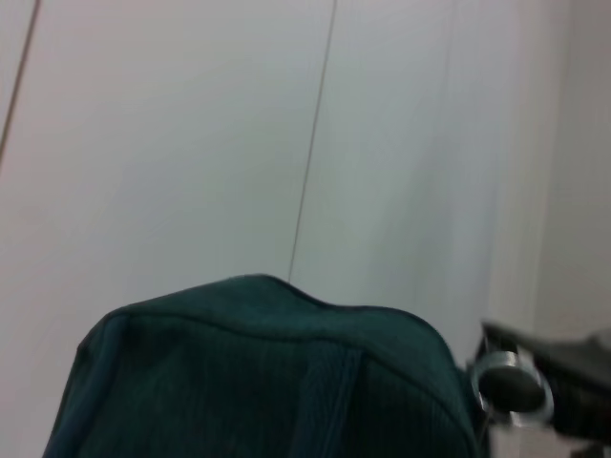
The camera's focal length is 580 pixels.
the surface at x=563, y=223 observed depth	164 centimetres.
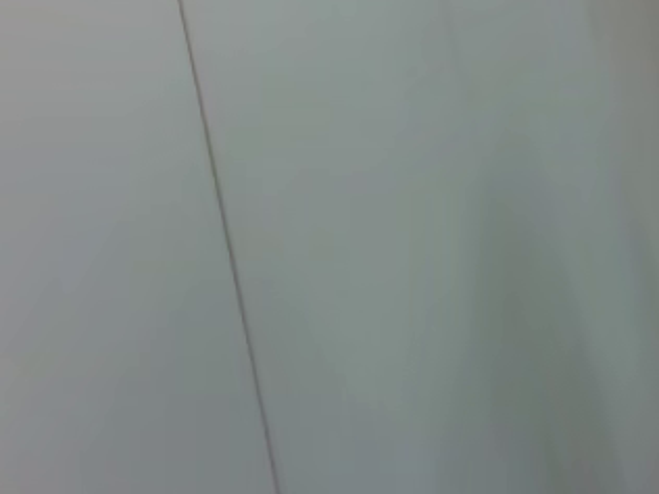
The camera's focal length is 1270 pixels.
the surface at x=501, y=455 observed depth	90 centimetres.
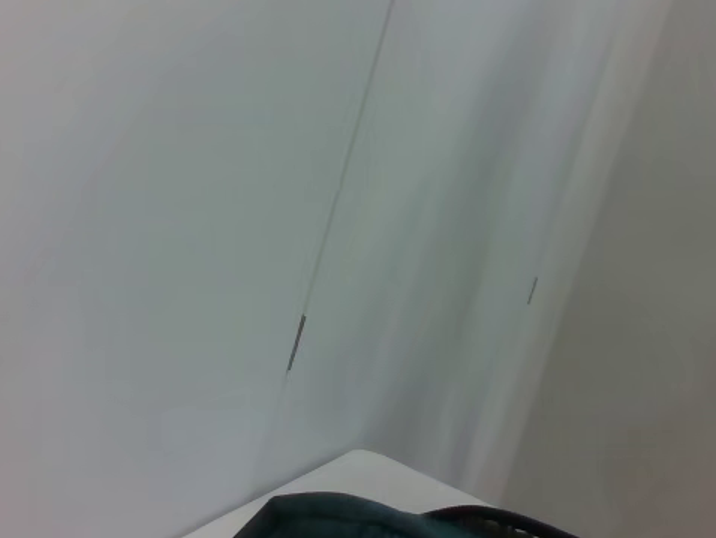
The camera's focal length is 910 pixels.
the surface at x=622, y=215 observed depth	165 centimetres.
